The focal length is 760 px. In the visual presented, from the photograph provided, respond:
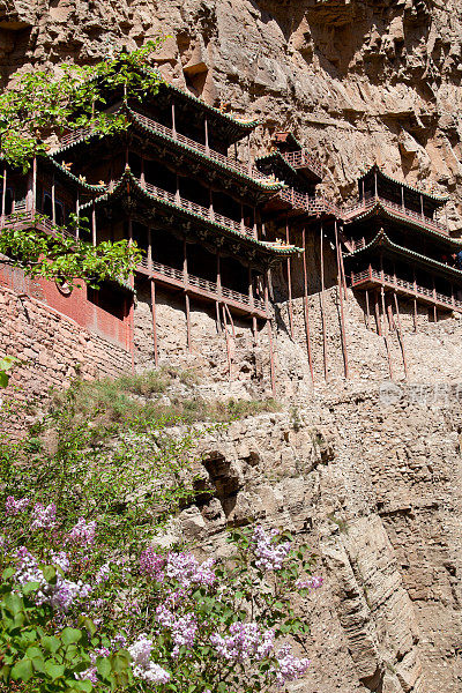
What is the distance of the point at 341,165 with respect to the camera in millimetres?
42243

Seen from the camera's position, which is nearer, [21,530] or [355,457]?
[21,530]

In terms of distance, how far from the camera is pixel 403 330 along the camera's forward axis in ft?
125

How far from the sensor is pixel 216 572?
26.7 ft

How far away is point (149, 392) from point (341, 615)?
7.05 meters

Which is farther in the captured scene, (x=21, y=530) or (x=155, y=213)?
(x=155, y=213)

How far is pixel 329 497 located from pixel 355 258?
2364 cm

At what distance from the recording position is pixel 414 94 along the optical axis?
46.2m

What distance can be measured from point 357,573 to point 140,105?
21.9 m

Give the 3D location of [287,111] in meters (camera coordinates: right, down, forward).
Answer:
(2.88, -12.00, 39.55)

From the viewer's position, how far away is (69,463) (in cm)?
1084

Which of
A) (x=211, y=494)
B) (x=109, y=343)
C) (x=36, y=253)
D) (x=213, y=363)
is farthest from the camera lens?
(x=213, y=363)

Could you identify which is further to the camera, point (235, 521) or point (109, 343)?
point (109, 343)

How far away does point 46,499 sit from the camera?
31.6 feet

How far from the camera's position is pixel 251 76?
1507 inches

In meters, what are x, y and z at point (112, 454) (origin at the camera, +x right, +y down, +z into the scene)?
(-2.05, 1.87, 13.09)

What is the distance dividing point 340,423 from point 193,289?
370 inches

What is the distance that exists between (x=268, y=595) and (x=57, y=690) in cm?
332

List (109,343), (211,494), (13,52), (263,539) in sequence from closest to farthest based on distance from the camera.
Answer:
1. (263,539)
2. (211,494)
3. (109,343)
4. (13,52)

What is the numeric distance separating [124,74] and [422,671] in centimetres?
1674

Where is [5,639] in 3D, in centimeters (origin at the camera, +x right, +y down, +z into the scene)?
(-152, 196, 502)

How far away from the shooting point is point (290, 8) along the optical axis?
4330cm

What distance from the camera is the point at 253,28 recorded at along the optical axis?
40475 mm
